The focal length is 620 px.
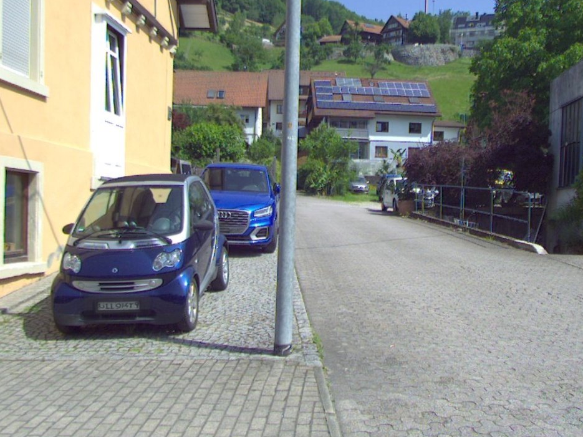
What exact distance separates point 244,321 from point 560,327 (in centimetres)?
323

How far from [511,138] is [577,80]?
2.78 meters

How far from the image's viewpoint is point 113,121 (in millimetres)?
11091

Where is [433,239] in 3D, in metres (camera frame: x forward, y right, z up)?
(13.29, 3.03, -0.43)

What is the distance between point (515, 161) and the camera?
72.3 feet

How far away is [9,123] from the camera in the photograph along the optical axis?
8.03 meters

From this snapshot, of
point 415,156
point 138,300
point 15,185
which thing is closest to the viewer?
point 138,300

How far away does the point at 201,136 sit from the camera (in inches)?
1246

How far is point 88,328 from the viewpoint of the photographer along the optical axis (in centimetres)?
661

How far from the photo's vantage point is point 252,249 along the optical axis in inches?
449

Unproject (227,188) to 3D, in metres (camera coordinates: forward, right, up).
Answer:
(11.21, -1.16, 0.52)

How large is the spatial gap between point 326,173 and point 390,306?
1472 inches

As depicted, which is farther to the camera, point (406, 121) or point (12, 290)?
point (406, 121)

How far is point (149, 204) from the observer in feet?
26.3

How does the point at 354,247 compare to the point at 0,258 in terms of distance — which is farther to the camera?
the point at 354,247

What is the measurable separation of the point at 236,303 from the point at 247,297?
378 mm

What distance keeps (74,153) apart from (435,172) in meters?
15.7

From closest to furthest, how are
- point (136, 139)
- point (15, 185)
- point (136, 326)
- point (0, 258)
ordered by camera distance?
point (136, 326)
point (0, 258)
point (15, 185)
point (136, 139)

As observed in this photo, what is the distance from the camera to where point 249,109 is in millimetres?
77180

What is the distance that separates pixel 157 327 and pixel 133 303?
481mm

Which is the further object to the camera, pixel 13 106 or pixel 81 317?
pixel 13 106

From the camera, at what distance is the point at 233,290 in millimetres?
8152

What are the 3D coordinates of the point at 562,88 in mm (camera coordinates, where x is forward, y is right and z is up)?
(21862, 9511, 4399)
